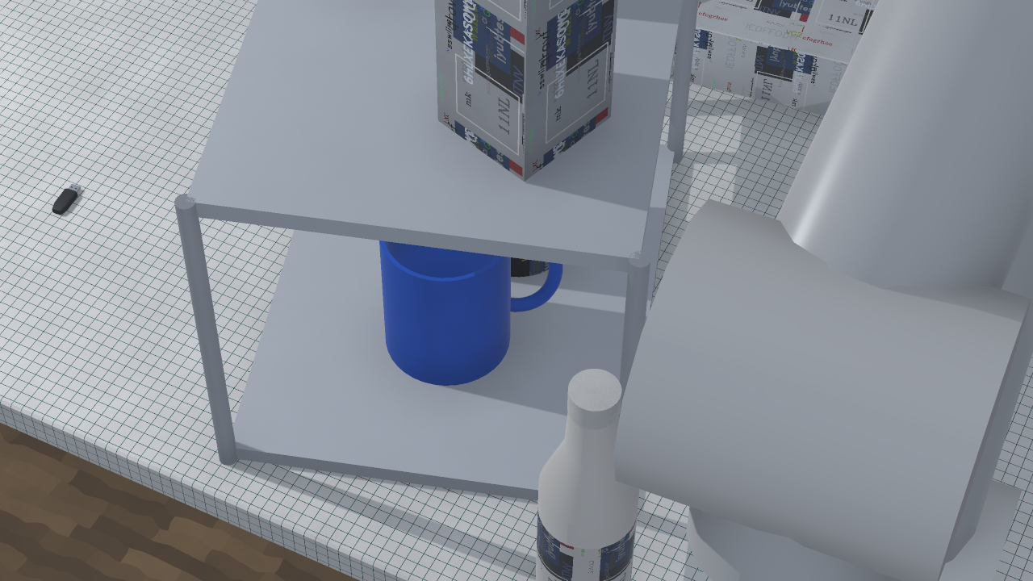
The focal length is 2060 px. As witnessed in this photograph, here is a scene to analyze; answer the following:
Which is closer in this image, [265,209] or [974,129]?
[974,129]

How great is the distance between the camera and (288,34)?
1.295m

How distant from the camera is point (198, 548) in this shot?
7.243ft

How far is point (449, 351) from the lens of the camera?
4.581 ft

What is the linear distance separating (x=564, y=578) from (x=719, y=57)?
0.521 meters

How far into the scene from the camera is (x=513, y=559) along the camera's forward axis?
4.427 feet

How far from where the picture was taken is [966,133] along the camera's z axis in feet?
2.329

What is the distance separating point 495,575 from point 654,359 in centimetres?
66.1

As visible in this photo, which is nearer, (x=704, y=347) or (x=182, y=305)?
(x=704, y=347)

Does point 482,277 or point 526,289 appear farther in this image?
point 526,289

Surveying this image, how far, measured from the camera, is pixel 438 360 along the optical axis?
1.404 meters

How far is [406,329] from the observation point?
4.568ft

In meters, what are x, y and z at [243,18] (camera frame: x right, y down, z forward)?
(-0.223, -0.222, 1.682)

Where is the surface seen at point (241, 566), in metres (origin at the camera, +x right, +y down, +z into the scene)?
(-0.293, 0.294, 2.194)

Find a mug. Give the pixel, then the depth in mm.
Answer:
(450,311), 1364 mm

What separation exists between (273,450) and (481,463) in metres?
0.140

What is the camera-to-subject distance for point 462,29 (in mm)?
1168

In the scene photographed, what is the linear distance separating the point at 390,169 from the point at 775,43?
0.468m
